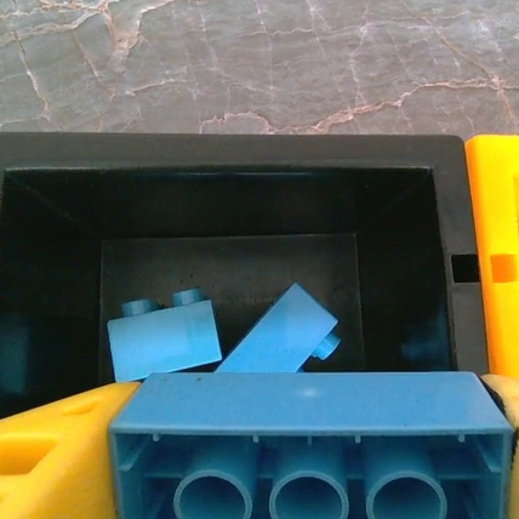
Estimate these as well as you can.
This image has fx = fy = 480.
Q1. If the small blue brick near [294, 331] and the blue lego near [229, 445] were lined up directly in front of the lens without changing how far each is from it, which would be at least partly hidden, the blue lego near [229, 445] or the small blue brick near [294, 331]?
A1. The small blue brick.

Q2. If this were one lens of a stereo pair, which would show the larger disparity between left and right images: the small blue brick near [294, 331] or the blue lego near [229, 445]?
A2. The blue lego.

